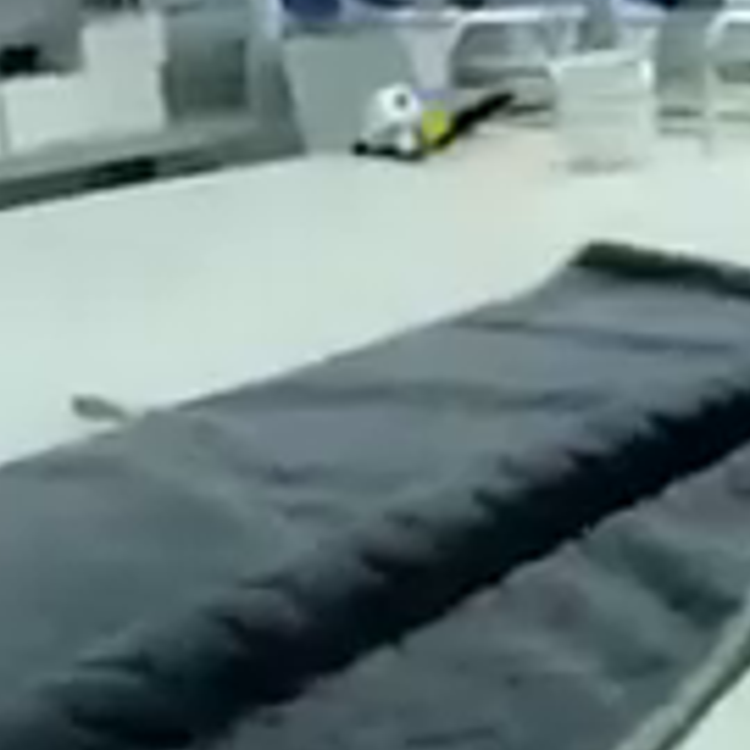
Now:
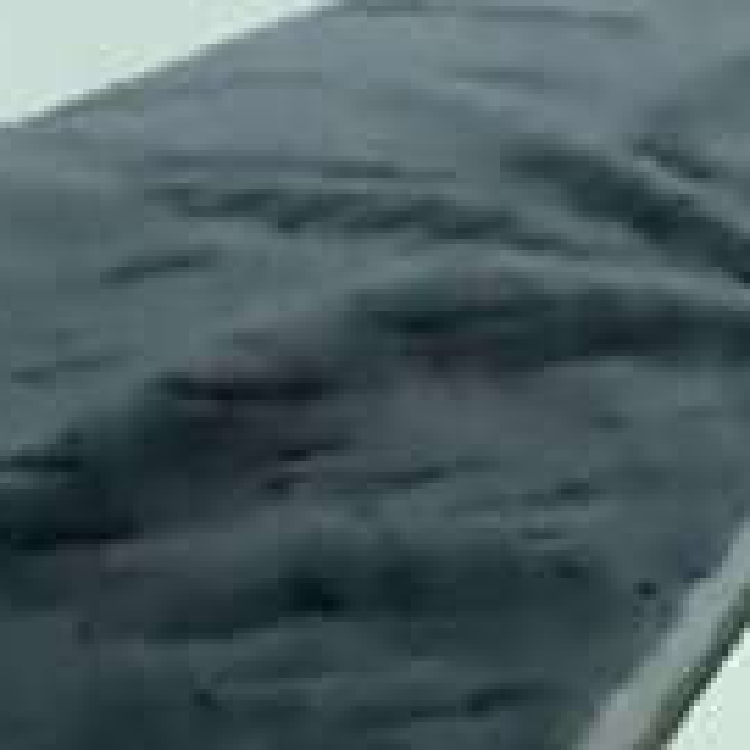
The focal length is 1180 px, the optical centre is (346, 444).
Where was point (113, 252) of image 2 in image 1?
[239, 548]
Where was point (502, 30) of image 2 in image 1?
[597, 356]
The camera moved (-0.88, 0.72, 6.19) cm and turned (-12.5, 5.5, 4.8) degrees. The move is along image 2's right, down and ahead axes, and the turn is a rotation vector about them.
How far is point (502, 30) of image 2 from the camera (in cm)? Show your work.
Match in image 1: (597, 356)
Lens distortion: too large to triangulate
Depth by eye ≈ 48.2 cm
